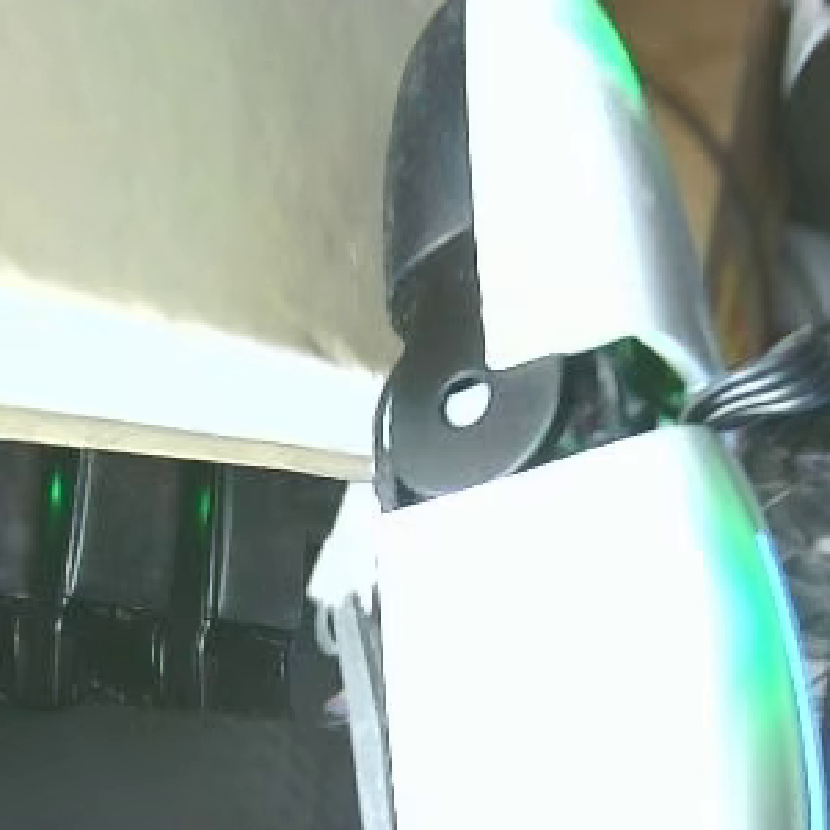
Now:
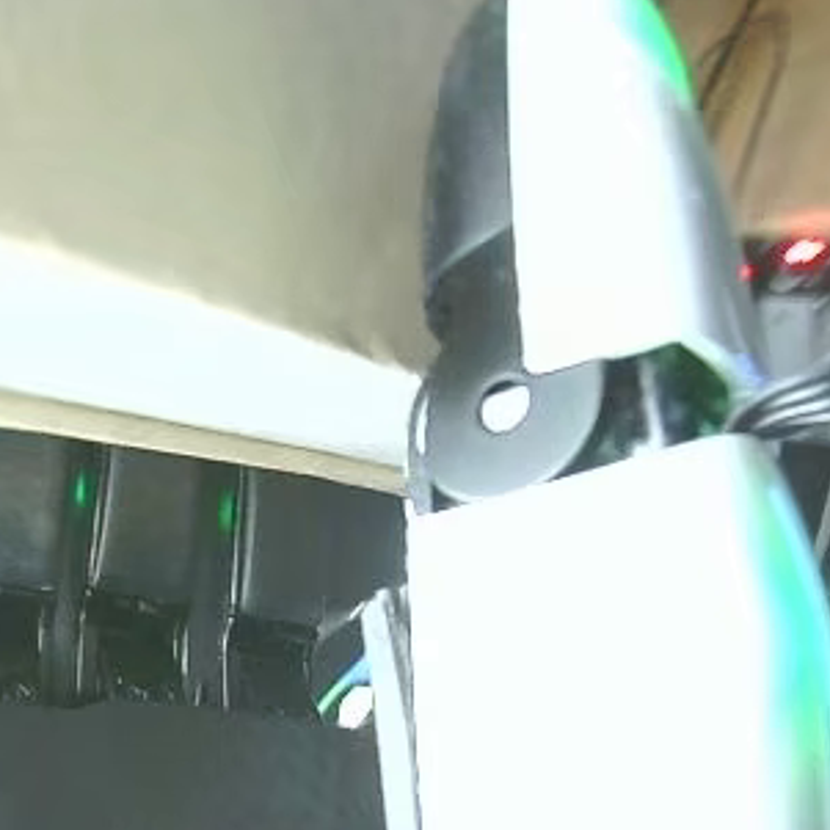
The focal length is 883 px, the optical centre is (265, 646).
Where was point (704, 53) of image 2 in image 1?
hidden
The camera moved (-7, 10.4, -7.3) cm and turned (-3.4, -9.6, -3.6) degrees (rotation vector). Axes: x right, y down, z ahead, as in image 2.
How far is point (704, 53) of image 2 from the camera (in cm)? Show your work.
Same point in image 1: hidden, so can't triangulate
Depth by eye ≈ 63.7 cm
